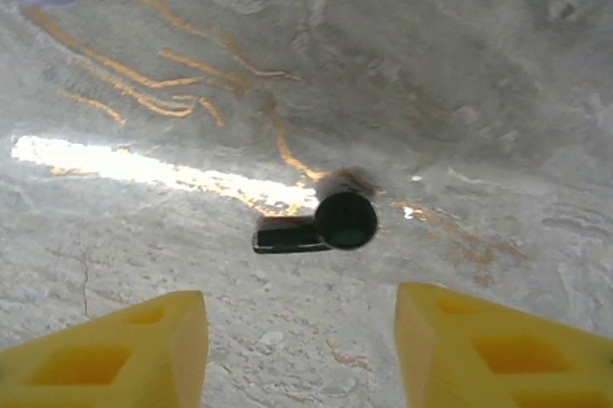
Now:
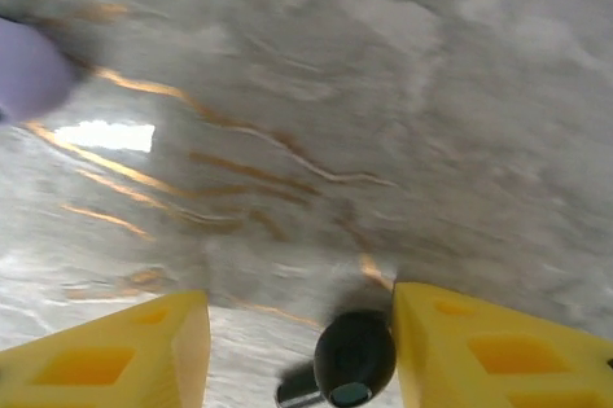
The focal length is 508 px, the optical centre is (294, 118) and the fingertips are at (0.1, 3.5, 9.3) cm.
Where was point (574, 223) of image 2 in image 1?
[424, 114]
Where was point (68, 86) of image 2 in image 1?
out of view
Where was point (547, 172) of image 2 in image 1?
[403, 74]
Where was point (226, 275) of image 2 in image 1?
[179, 154]
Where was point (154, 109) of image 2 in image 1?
[137, 15]
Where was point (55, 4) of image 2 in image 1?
out of view
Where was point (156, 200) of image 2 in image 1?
[130, 87]
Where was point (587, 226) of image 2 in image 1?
[433, 117]
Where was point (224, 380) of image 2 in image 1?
[168, 252]
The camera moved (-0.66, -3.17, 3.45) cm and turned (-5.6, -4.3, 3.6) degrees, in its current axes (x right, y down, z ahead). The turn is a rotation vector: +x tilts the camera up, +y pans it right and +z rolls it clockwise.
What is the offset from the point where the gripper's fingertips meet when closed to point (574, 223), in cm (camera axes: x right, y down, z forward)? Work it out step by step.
Match in image 1: (424, 114)
Lens distortion: small
With the camera's turn undone = (424, 114) rotated by (5.6, 4.3, -3.6) degrees = (464, 54)
Shift in y = 54 - 223 = -169 px
Pixels from centre = 54 - 118 = -64 px
Depth = (focal length · move down - pixels from centre · move ahead) / shift = (508 · (-3.17) - (-64) · 3.45) / (-169) = (-1610.36 - (-220.8)) / (-169) = -1389.56 / (-169) = 8.2 cm
Right of the camera = (x - centre x) · depth / focal length = (574 - 294) · 8.2 / 508 = 4.5 cm
Down from the camera = (y - centre y) · depth / focal length = (223 - 118) · 8.2 / 508 = 1.7 cm
Offset = (right, down, depth) - fingertips = (4.5, 1.7, 8.2) - (0.1, 3.5, 9.3) = (4.4, -1.8, -1.1) cm
Is that point where the fingertips would close? no
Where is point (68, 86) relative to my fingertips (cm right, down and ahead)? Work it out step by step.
Match in image 1: out of view, so can't triangulate
Depth ≈ 7.5 cm
Right of the camera = (x - centre x) · depth / focal length = (68 - 294) · 7.5 / 508 = -3.3 cm
Down from the camera = (y - centre y) · depth / focal length = (86 - 118) · 7.5 / 508 = -0.5 cm
Offset = (right, down, depth) - fingertips = (-3.3, -0.5, 7.5) - (0.1, 3.5, 9.3) = (-3.4, -4.0, -1.8) cm
Is that point where the fingertips would close? no
